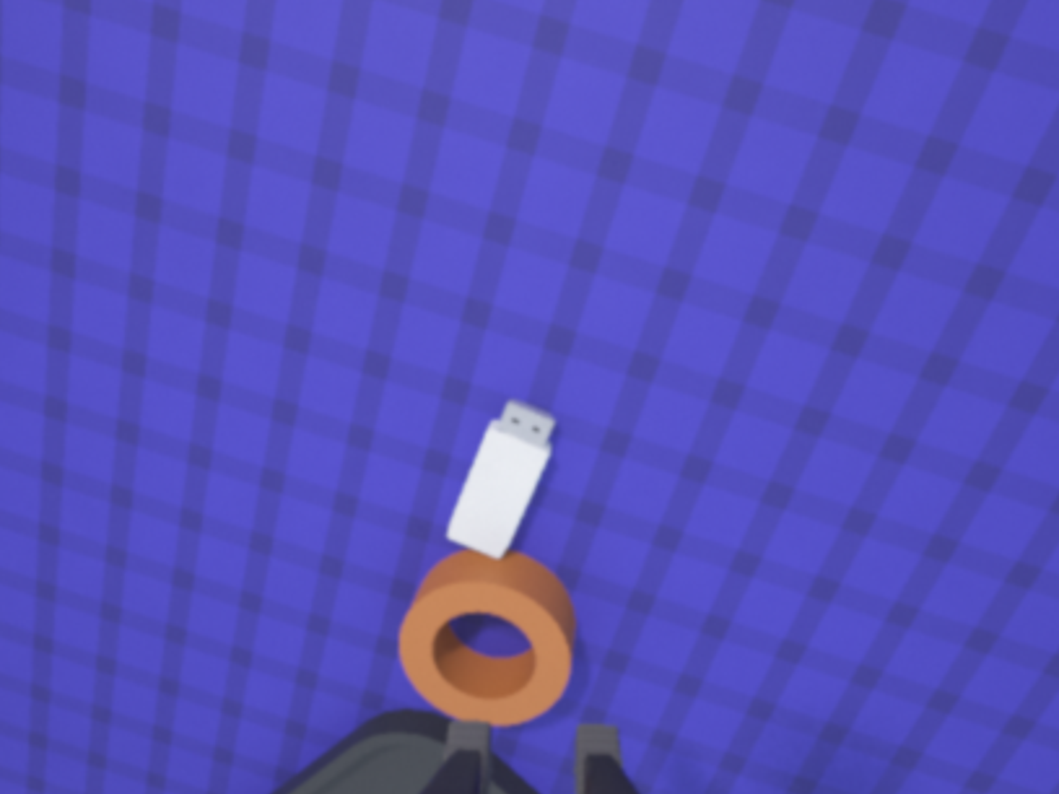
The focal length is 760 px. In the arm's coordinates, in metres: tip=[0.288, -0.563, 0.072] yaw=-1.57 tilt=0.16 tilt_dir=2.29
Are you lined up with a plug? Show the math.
Plug: at (502, 478)
Where the gripper would land: (574, 526)
Offset right in the picture ≈ -0.021 m
Offset up in the picture ≈ 0.018 m
Picture right, in the arm's axes = (cos(yaw), sin(yaw)) = (cos(-1.57), sin(-1.57)) = (0.001, -1.000)
Picture up, in the arm's axes = (-sin(yaw), cos(yaw)) = (1.000, 0.001)
Move = offset right × picture right + offset up × picture up = -0.021 × (0.001, -1.000) + 0.018 × (1.000, 0.001) = (0.018, 0.021) m
Goal = tip + move = (0.288, -0.563) + (0.018, 0.021) = (0.306, -0.542) m
Distance to move = √(0.018² + 0.021²) = 0.028 m
Lined up (within 0.02 m)? 0.028 ≥ 0.02, so no
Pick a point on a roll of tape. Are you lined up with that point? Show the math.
Roll of tape: at (471, 670)
Where the gripper would land: (574, 526)
Offset right in the picture ≈ -0.030 m
Offset up in the picture ≈ -0.051 m
Picture right, in the arm's axes = (cos(yaw), sin(yaw)) = (cos(-1.57), sin(-1.57)) = (0.001, -1.000)
Picture up, in the arm's axes = (-sin(yaw), cos(yaw)) = (1.000, 0.001)
Move = offset right × picture right + offset up × picture up = -0.030 × (0.001, -1.000) + (-0.051) × (1.000, 0.001) = (-0.051, 0.030) m
Goal = tip + move = (0.288, -0.563) + (-0.051, 0.030) = (0.237, -0.533) m
Distance to move = √((-0.051)² + 0.030²) = 0.059 m
Lined up (within 0.02 m)? 0.059 ≥ 0.02, so no
